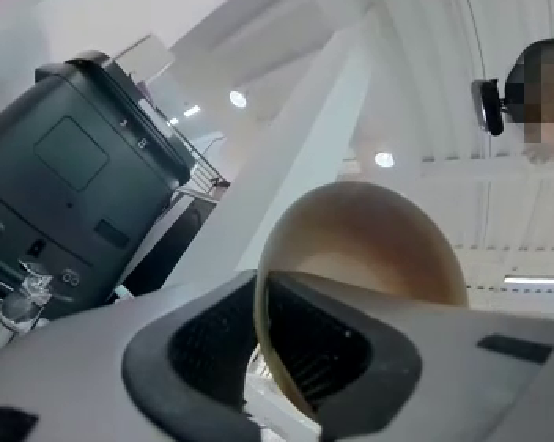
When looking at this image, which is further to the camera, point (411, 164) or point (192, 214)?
point (411, 164)

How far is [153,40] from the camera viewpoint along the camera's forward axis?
1.319 meters

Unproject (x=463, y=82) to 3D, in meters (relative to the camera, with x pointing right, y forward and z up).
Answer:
(1.462, 1.357, 0.954)

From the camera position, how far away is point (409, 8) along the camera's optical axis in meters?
1.080

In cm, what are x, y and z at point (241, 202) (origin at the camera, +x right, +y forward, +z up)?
(-10.1, 68.1, 5.2)

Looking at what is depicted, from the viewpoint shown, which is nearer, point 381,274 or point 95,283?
point 381,274

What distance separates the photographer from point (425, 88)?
1.549 m

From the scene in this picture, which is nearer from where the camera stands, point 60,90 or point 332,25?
point 60,90

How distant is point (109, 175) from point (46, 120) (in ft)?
0.691

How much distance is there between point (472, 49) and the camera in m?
1.116

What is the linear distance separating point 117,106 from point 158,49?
1.399 m

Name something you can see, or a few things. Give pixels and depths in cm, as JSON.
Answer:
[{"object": "black machine", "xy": [62, 170], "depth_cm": 43.4}]

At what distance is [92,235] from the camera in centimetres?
53.4

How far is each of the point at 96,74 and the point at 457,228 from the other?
3.709 meters

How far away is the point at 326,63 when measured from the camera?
958 millimetres

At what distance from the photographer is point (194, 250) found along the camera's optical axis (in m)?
0.675

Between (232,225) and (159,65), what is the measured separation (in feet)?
5.218

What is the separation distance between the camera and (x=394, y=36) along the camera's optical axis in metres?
1.303
